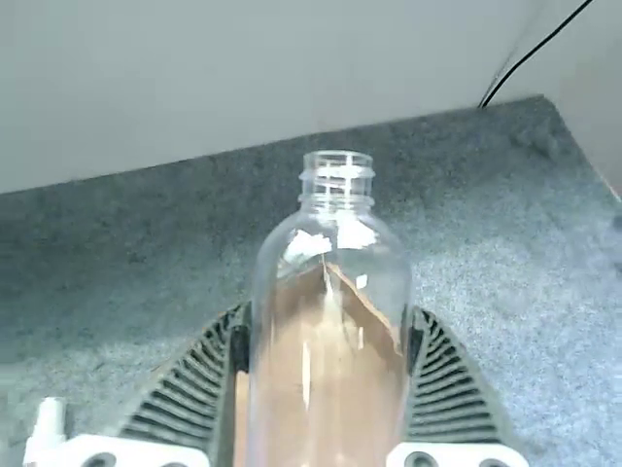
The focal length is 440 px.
Camera distance of the point at (544, 452)? Roughly is fine. Say it as you would aloud.
three hundred thirteen millimetres
The point at (459, 72) is further than the point at (200, 360) by how much? Roughly is fine. Say it as you would aloud.
three hundred eighteen millimetres
Is it the point at (219, 248) or the point at (218, 27) that's farther from the camera?
the point at (219, 248)
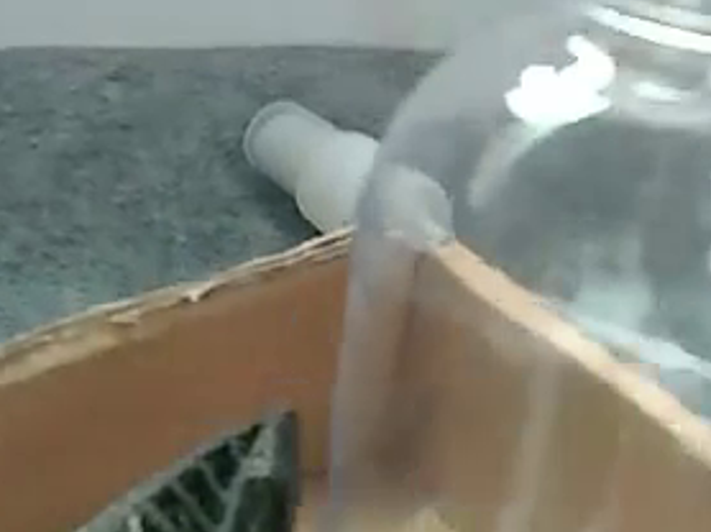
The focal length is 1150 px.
Camera distance of the point at (285, 42)? Roughly is fine. Say it as you would aloud.
three hundred eighteen millimetres
Is it the point at (185, 65) or the point at (124, 285) that's farther from the camera?
the point at (185, 65)
